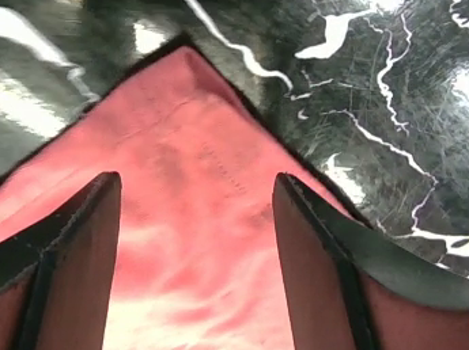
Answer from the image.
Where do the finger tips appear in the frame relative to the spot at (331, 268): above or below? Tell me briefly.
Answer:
In the frame, the finger tips are above the spot at (331, 268).
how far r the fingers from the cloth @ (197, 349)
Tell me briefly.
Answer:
The fingertips are 0.121 m from the cloth.
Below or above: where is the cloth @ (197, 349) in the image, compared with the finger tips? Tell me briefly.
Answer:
The cloth @ (197, 349) appears below the finger tips in the image.
